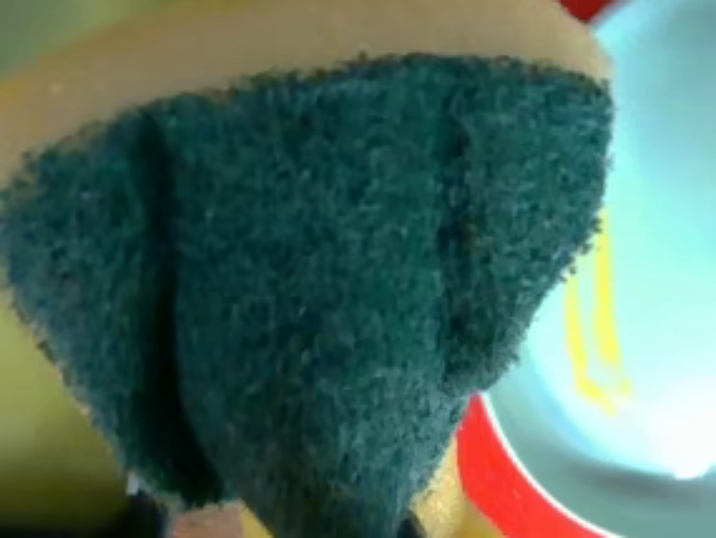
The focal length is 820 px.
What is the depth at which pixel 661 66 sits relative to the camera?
23.8 centimetres

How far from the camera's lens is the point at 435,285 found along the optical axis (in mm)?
71

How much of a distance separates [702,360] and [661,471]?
0.132 feet

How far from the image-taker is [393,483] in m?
0.075

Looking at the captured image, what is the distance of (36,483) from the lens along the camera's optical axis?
22.8cm

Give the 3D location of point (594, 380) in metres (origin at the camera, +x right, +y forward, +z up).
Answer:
(0.075, 0.260, -0.036)

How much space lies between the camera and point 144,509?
0.742 feet

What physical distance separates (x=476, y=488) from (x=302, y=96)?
221mm

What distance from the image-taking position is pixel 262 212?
6.5 centimetres

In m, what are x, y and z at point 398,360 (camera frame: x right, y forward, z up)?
(0.004, 0.071, -0.008)

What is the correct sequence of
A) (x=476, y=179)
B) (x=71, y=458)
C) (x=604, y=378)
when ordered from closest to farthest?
(x=476, y=179) → (x=71, y=458) → (x=604, y=378)

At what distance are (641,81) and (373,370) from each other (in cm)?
19.7

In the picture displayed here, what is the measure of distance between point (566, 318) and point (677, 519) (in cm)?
8.3

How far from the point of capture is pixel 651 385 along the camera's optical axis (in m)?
0.265

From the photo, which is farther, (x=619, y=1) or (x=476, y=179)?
(x=619, y=1)

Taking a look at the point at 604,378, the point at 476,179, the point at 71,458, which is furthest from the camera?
the point at 604,378

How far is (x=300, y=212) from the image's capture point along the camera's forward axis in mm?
65

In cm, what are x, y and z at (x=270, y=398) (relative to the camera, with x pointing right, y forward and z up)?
(-0.8, 7.0, -1.1)

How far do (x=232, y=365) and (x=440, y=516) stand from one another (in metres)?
0.047

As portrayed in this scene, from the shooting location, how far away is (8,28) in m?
0.199

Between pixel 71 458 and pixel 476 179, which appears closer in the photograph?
pixel 476 179
